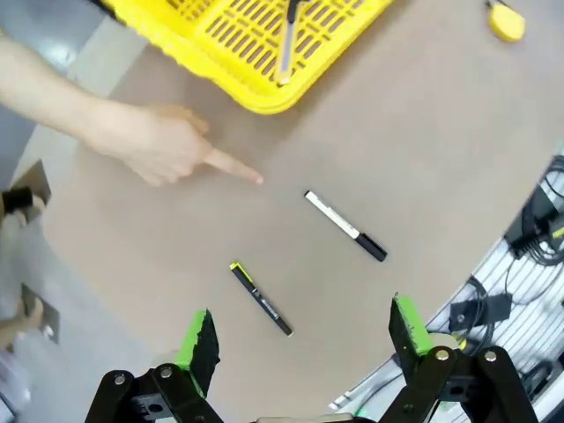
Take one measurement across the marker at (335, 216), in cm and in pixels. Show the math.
Real span: about 13.6 cm
Endpoints: (307, 191), (384, 258)
Span in pixels = sqrt((384 - 307)^2 + (258 - 191)^2) = 102 px
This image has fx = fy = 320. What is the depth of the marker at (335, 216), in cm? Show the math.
Distance from the camera = focal length * real span / span in pixels = 320 * 13.6 / 102 = 42.7 cm
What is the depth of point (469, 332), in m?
0.538
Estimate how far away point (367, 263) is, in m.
0.420
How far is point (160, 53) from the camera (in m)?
0.415
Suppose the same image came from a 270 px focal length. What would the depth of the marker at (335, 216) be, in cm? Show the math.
Distance from the camera = focal length * real span / span in pixels = 270 * 13.6 / 102 = 36.0 cm
